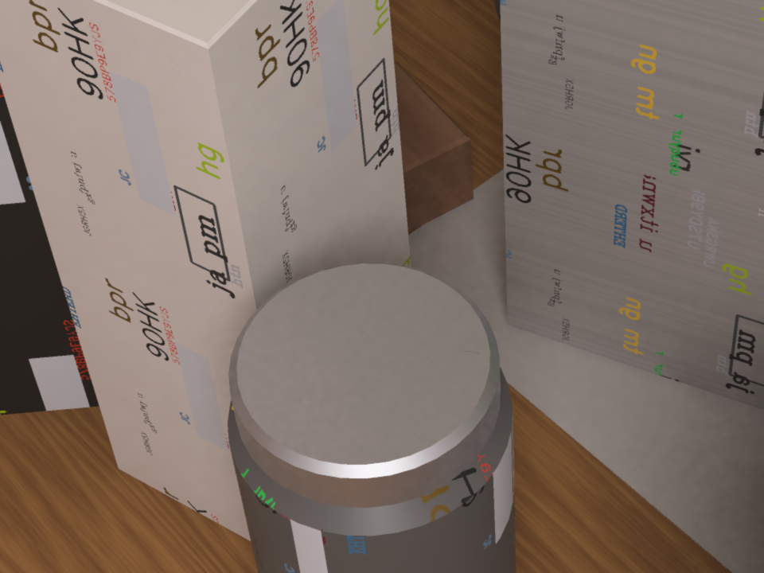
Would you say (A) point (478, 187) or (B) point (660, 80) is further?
(A) point (478, 187)

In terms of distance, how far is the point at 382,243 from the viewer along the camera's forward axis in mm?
499

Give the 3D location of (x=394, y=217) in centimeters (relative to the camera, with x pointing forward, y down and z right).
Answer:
(49.9, -1.8, 0.3)

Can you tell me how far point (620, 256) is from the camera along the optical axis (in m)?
0.547

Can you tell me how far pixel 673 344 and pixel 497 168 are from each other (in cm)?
10.9

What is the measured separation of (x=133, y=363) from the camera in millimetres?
513

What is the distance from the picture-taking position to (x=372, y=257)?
49.7cm

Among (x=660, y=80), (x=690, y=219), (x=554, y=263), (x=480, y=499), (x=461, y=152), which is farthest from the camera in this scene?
(x=461, y=152)

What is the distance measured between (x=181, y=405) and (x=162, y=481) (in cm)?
5.3

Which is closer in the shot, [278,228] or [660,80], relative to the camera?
[278,228]

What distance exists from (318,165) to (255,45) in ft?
0.177

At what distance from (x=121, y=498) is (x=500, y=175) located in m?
0.175

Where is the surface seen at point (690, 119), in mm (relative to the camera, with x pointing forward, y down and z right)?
(493, -44, 82)

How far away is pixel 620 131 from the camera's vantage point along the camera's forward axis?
20.02 inches

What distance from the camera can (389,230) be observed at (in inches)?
19.66

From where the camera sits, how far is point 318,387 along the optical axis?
399mm

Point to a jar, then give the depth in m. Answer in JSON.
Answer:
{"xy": [373, 427], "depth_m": 0.391}

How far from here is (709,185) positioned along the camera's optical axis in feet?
1.667
